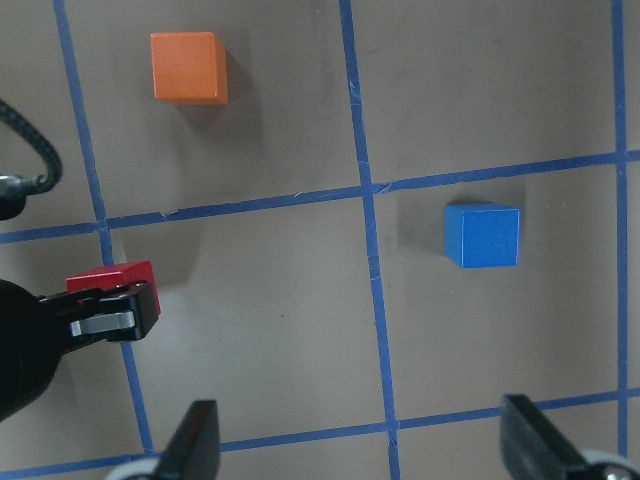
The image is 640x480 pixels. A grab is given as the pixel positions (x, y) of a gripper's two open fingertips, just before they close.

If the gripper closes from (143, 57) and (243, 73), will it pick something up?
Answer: Yes

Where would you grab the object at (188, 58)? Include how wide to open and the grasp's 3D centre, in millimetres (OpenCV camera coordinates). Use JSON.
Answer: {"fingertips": [[178, 28], [212, 114]], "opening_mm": 73, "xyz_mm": [-106, -140, 389]}

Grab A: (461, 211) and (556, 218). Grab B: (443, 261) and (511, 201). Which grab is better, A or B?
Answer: B

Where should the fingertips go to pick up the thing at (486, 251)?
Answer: [[429, 226], [524, 237]]

